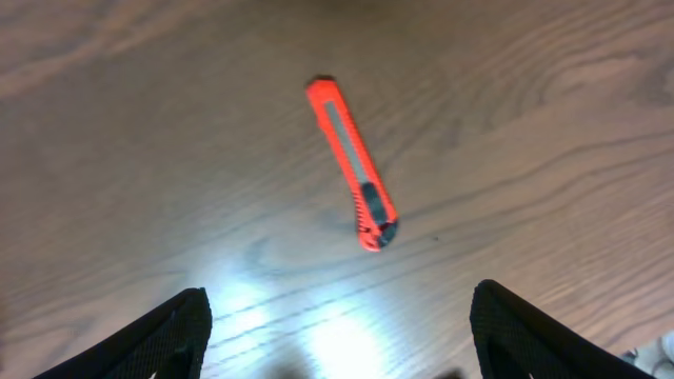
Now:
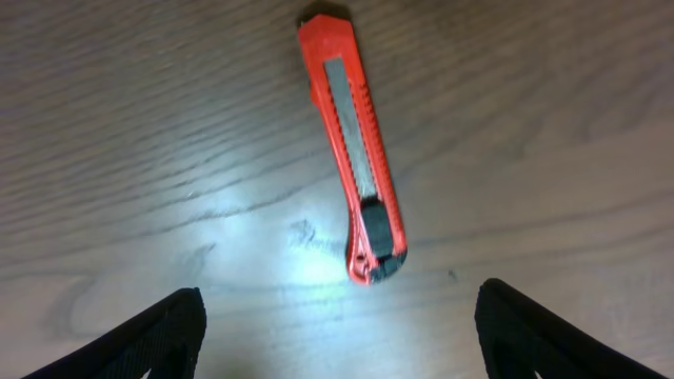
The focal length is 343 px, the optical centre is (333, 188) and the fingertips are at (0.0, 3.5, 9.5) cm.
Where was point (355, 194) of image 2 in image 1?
[355, 182]
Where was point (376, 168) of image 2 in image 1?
[365, 163]
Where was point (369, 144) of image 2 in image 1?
[357, 147]
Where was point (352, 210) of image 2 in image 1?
[355, 193]
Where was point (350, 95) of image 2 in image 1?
[341, 120]
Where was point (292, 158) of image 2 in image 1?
[313, 166]
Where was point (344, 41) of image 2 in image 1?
[332, 92]
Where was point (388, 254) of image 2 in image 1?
[385, 222]
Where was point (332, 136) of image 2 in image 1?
[334, 145]
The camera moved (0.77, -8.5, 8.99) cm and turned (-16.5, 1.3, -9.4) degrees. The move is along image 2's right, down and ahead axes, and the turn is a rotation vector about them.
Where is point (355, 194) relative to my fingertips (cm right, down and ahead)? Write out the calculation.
Match in image 1: (355, 182)
Lens distortion: small
Without the rotation = (355, 182) rotated by (16.5, -1.3, 9.4) degrees = (357, 84)
Parallax in y = 84 - 194 = -110 px
Pixels from centre = 84 - 188 = -104 px
Depth = (focal length × move down - pixels from centre × move ahead) / parallax = (343 × (-8.5) - (-104) × 8.99) / (-110) = (-2915.5 - (-934.96)) / (-110) = -1980.54 / (-110) = 18.0 cm
Right of the camera = (x - centre x) × depth / focal length = (355 - 333) × 18.0 / 343 = 1.2 cm
Down from the camera = (y - centre y) × depth / focal length = (194 - 188) × 18.0 / 343 = 0.3 cm
Offset = (right, down, depth) - fingertips = (1.2, 0.3, 18.0) - (0.0, 3.5, 9.5) = (1.2, -3.2, 8.5) cm
Is that point where the fingertips would close? no
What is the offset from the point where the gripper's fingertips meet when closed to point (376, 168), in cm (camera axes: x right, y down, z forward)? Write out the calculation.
Match in image 1: (365, 163)
Lens distortion: small
Without the rotation = (365, 163) rotated by (16.5, -1.3, 9.4) degrees = (371, 65)
Parallax in y = 65 - 168 = -103 px
Pixels from centre = 65 - 188 = -123 px
Depth = (focal length × move down - pixels from centre × move ahead) / parallax = (343 × (-8.5) - (-123) × 8.99) / (-103) = (-2915.5 - (-1105.77)) / (-103) = -1809.73 / (-103) = 17.6 cm
Right of the camera = (x - centre x) × depth / focal length = (376 - 333) × 17.6 / 343 = 2.2 cm
Down from the camera = (y - centre y) × depth / focal length = (168 - 188) × 17.6 / 343 = -1.0 cm
Offset = (right, down, depth) - fingertips = (2.2, -1.0, 17.6) - (0.0, 3.5, 9.5) = (2.2, -4.5, 8.1) cm
Is that point where the fingertips would close? no
